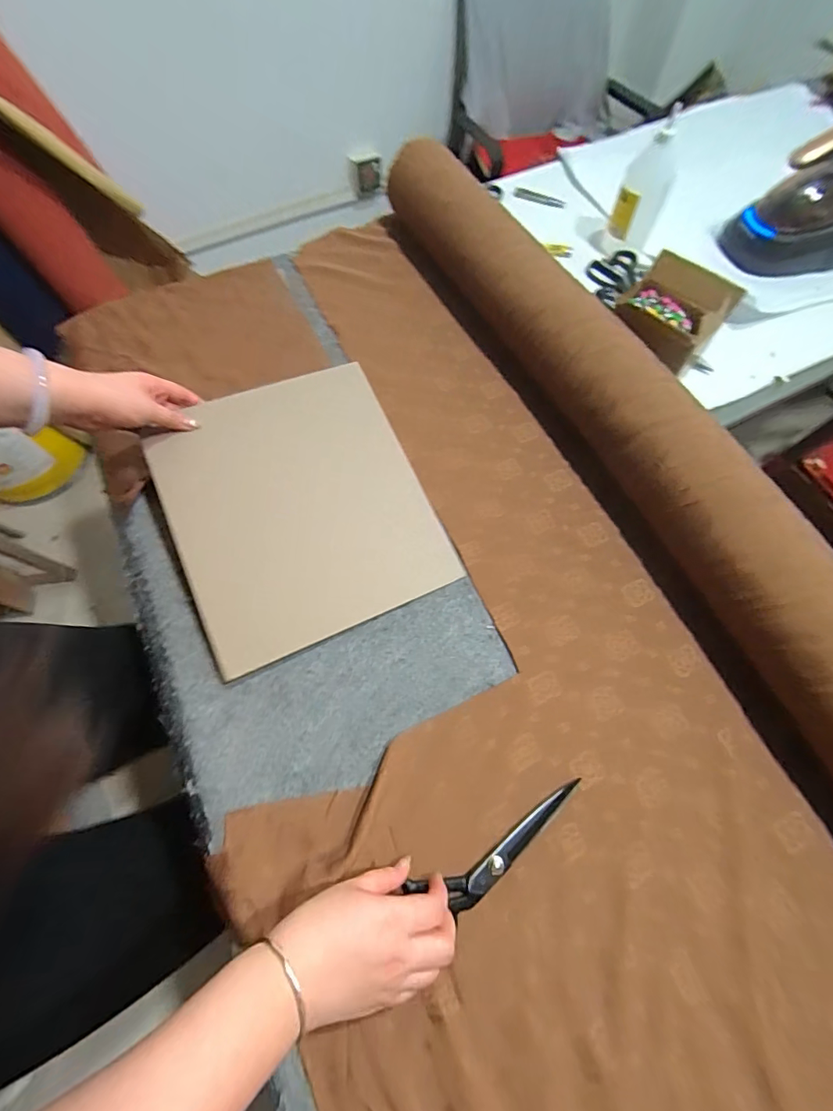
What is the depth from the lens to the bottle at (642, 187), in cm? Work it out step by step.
Opposite edges: (678, 103), (612, 251)
True size parallel to the image plane: about 26.7 cm
Size in pixels = sqrt((678 - 612)^2 + (251 - 103)^2) = 162 px
Focal length: about 450 px
Distance from the camera = focal length * true size / size in pixels = 450 * 26.7 / 162 = 74.2 cm
